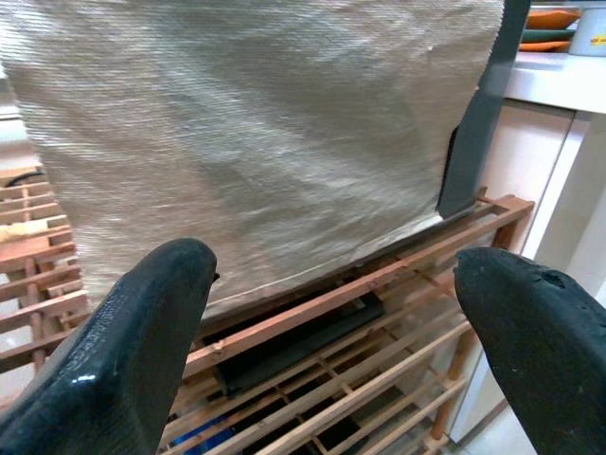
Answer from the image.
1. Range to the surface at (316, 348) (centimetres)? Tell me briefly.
The surface at (316, 348) is at a depth of 49.1 cm.
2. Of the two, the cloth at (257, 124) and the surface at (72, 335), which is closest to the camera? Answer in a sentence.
Comparing how far the cloth at (257, 124) and the surface at (72, 335) are from the camera, the nearer is the surface at (72, 335).
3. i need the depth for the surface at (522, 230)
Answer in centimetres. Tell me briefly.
The depth of the surface at (522, 230) is 52.6 cm.
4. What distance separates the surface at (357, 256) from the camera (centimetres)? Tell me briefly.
The depth of the surface at (357, 256) is 34.5 cm.
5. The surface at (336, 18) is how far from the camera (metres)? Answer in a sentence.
The range from the camera to the surface at (336, 18) is 0.230 m.
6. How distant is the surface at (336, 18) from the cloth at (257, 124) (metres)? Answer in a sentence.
The distance separating the cloth at (257, 124) and the surface at (336, 18) is roughly 0.080 m.
